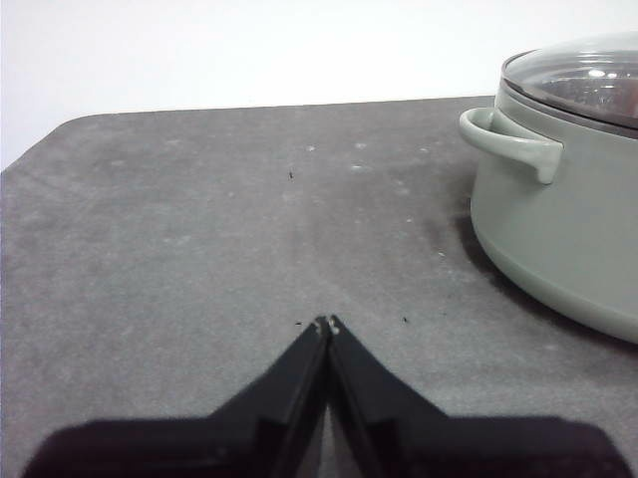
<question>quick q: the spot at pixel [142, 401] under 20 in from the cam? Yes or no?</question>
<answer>yes</answer>
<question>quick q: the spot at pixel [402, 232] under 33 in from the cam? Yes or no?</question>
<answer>yes</answer>
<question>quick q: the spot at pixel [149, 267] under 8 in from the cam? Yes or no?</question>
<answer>no</answer>
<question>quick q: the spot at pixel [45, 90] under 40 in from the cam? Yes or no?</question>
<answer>yes</answer>
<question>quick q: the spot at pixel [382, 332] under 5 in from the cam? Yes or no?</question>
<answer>no</answer>
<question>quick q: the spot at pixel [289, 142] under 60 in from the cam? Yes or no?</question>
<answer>yes</answer>
